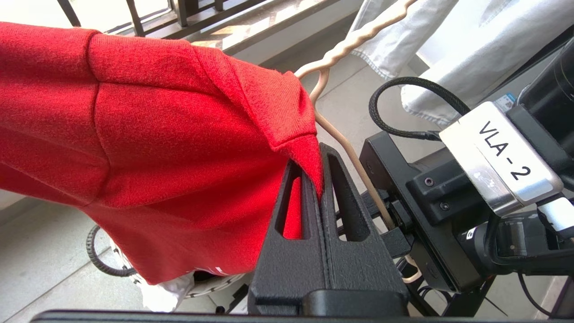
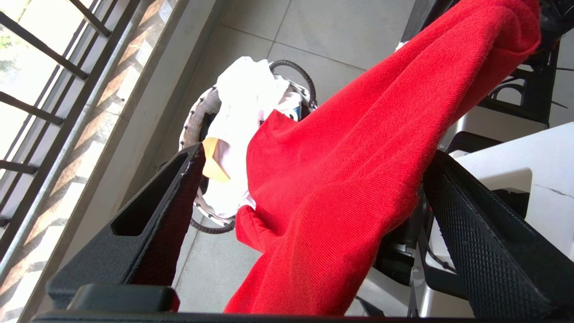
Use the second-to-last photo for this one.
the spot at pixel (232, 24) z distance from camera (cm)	96.7
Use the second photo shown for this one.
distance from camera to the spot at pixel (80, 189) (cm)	72.9
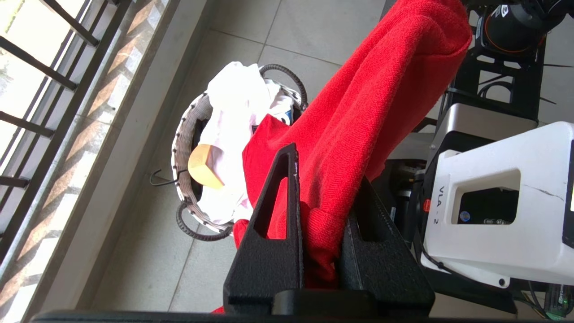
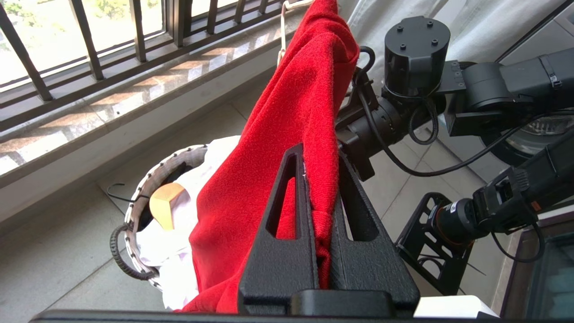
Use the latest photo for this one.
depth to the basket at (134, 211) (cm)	67.2
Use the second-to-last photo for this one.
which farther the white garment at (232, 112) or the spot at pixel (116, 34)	spot at pixel (116, 34)
